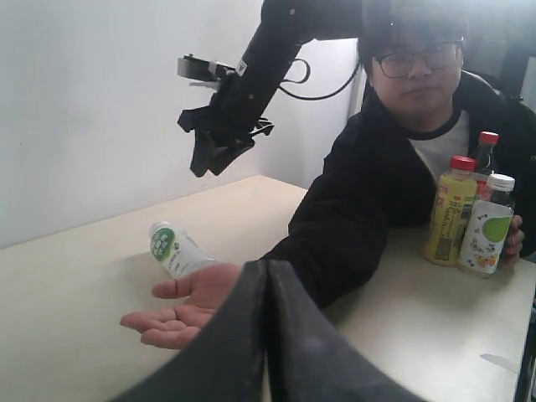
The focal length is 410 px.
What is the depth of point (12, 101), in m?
0.628
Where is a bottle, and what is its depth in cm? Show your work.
Position in the image: (456, 188)
Edges: (440, 265), (463, 157)
Size in pixels = √((463 − 440)² + (265 − 157)²) = 110 px
Actual size ≈ 19.7 cm
Depth = focal length × actual size ÷ size in pixels = 410 × 19.7 ÷ 110 = 73.4 cm
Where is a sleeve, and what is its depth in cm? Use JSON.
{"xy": [333, 246], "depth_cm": 56.1}
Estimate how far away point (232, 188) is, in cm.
106.9
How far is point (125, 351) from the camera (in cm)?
47.7
